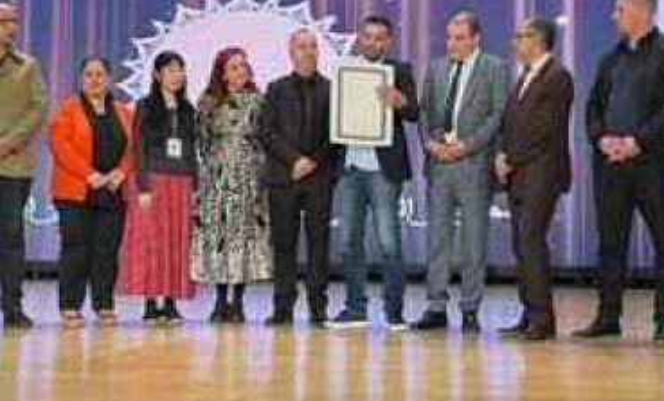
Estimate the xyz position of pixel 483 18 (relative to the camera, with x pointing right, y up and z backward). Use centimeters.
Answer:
(100, 120, -846)

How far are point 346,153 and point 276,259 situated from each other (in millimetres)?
508

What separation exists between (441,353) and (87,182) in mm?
1848

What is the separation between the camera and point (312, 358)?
12.1ft

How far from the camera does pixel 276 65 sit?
8536mm

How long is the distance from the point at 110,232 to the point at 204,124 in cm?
57

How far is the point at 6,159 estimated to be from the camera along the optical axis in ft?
16.2

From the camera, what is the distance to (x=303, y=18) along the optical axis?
28.2ft

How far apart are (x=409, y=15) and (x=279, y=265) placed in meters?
3.72

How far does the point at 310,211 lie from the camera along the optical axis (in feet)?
16.8

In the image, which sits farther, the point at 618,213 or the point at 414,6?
the point at 414,6

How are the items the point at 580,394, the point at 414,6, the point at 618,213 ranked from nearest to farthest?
1. the point at 580,394
2. the point at 618,213
3. the point at 414,6

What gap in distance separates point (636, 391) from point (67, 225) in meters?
2.77

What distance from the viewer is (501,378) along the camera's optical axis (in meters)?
3.24

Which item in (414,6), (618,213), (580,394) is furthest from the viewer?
(414,6)

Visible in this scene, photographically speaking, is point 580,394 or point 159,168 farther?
point 159,168

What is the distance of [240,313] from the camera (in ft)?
17.2

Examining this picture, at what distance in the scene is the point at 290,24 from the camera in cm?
860

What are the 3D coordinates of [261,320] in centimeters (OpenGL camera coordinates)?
(-28, -48, -524)

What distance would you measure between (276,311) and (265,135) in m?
0.70

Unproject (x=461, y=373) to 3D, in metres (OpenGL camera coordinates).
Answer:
(0.33, -0.44, -3.36)

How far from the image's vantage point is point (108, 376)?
127 inches
